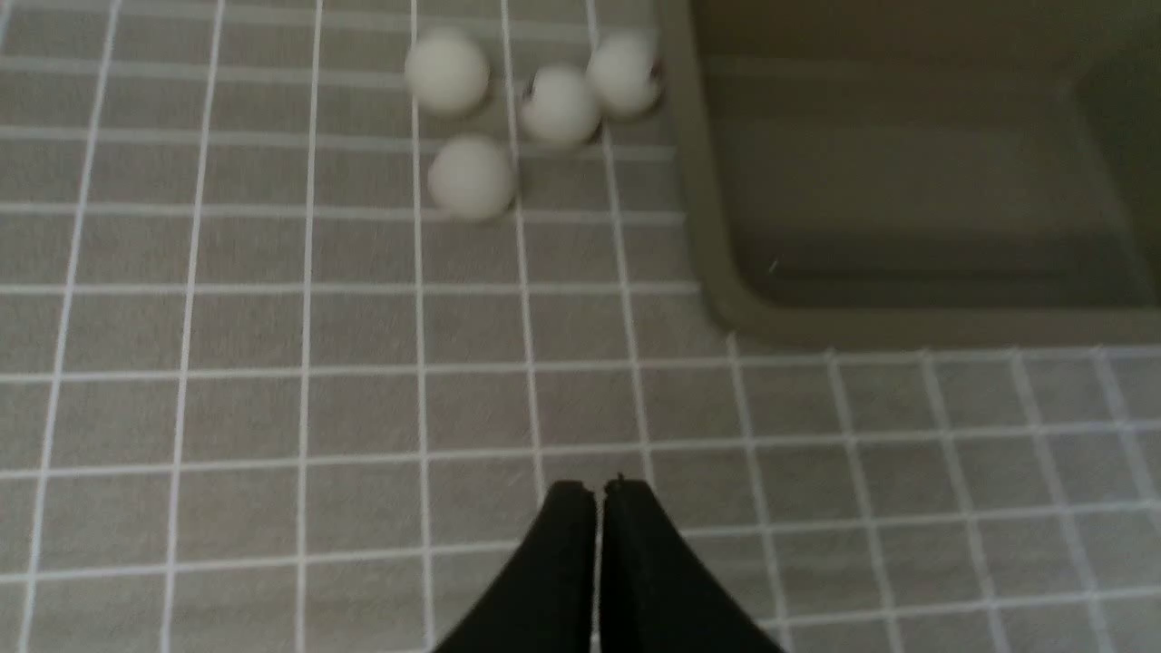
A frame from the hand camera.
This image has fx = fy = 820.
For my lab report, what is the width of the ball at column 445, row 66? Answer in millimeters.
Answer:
42 mm
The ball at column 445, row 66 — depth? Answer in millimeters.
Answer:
409 mm
